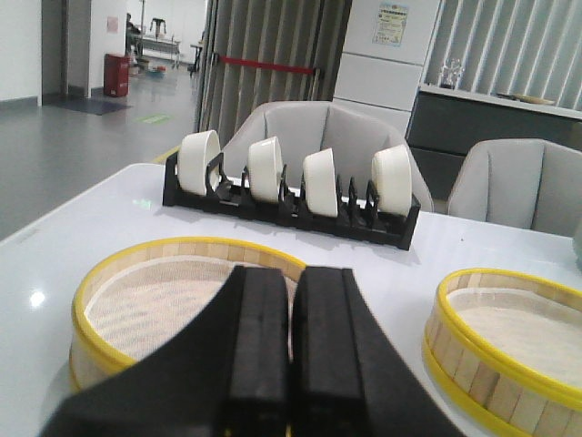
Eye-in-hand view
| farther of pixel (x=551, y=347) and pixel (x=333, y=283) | Pixel (x=551, y=347) |
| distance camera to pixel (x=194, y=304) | 42.0 centimeters |
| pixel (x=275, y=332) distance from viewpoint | 8.7 centimeters |
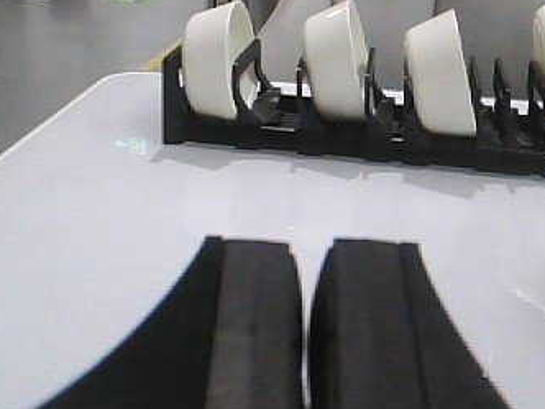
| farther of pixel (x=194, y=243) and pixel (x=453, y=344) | Pixel (x=194, y=243) |
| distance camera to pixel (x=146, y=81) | 90.1 centimeters |
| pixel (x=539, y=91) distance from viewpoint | 71.5 centimeters |
